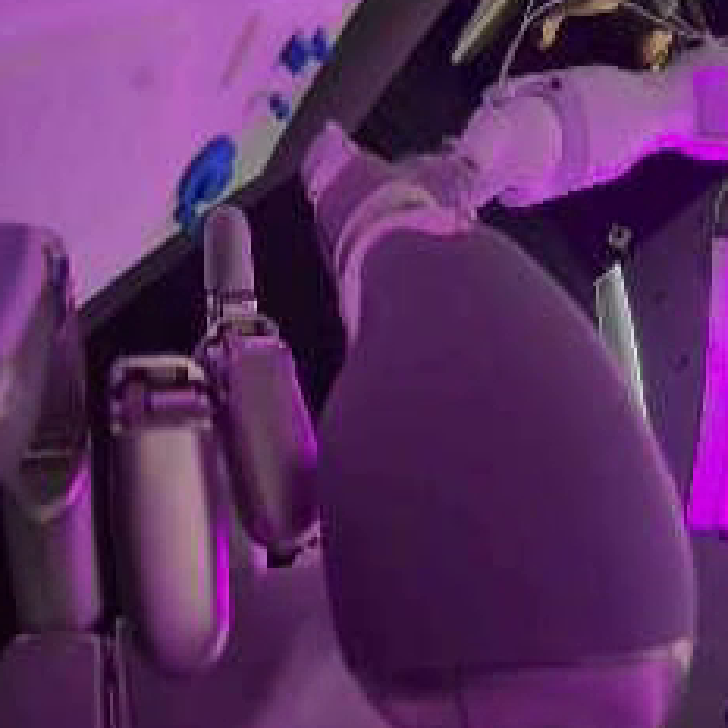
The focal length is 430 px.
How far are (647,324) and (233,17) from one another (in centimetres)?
288.5

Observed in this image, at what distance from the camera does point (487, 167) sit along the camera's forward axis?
0.396m

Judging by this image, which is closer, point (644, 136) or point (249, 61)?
point (249, 61)

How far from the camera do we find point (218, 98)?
0.258 meters

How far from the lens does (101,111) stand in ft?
0.532

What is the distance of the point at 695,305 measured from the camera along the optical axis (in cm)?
207.4

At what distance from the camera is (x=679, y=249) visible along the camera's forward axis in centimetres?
236.3

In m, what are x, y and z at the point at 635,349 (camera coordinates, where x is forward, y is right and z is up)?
(2.376, 1.718, 0.041)

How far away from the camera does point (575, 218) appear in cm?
289.1

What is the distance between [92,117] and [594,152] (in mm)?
463

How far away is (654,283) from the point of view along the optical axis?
2463 mm

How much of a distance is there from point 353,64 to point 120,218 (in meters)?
0.370

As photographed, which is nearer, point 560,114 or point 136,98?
point 136,98

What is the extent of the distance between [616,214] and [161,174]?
330.6cm

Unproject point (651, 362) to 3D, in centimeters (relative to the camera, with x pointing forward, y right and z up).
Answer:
(222.5, 172.7, -2.4)

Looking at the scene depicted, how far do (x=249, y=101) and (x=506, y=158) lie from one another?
25.6cm

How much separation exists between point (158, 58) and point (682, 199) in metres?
3.417

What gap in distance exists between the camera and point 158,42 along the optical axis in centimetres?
16.2

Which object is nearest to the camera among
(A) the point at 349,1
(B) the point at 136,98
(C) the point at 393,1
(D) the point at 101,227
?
(B) the point at 136,98

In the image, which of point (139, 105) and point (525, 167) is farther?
point (525, 167)

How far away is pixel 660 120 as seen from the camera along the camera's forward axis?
398 mm

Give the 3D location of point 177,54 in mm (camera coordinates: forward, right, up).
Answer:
(182, -97, 129)

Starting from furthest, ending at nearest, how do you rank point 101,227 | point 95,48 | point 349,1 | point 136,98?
point 349,1 > point 101,227 > point 136,98 > point 95,48
